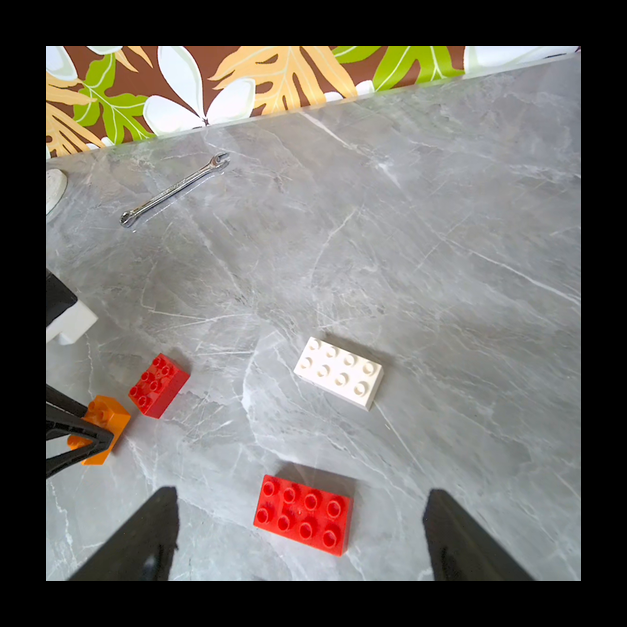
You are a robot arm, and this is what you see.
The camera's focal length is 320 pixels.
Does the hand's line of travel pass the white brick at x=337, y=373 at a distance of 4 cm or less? no
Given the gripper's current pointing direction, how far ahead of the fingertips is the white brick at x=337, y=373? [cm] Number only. 14.2
